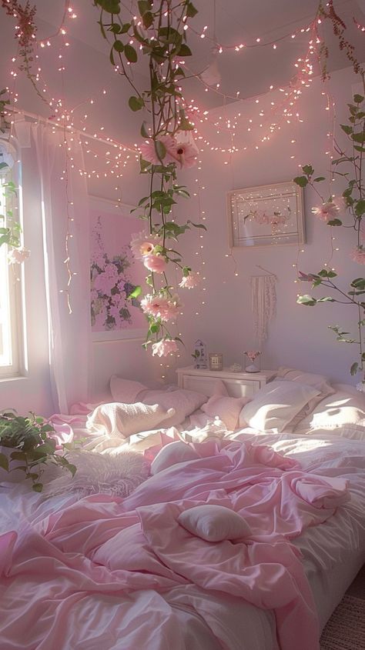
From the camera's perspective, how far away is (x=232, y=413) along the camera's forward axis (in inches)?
121

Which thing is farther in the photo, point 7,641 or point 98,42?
point 98,42

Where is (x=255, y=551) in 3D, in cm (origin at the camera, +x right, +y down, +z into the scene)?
(19, 60, 135)

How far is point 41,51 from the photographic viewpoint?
3.12m

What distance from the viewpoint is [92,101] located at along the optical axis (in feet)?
10.8

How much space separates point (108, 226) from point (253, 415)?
5.56 ft

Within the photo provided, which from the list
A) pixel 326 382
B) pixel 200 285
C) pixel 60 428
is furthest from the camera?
pixel 200 285

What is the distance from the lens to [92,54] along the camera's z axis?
349cm

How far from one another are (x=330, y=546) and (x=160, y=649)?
30.2 inches

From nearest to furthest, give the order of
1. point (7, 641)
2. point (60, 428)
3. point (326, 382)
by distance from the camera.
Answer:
point (7, 641) → point (60, 428) → point (326, 382)

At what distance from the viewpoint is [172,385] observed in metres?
3.98

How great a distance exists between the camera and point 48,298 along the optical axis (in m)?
3.05

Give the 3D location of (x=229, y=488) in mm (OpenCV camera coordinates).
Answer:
(165, 571, 1778)

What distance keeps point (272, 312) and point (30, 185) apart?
1.84 metres

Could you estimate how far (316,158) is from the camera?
11.4ft

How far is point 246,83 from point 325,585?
10.9ft

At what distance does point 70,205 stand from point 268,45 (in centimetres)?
166

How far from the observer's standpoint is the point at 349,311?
337cm

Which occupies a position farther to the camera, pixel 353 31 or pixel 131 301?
pixel 131 301

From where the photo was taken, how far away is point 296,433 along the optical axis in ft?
9.16

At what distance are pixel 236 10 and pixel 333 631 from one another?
3.13 meters

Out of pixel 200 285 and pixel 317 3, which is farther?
pixel 200 285

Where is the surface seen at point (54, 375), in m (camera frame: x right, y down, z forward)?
(-0.77, 0.30, 3.07)
